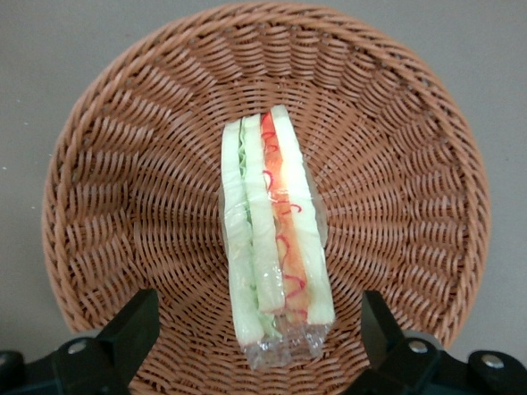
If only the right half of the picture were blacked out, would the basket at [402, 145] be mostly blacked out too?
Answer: Yes
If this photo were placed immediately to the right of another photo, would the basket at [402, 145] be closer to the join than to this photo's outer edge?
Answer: No
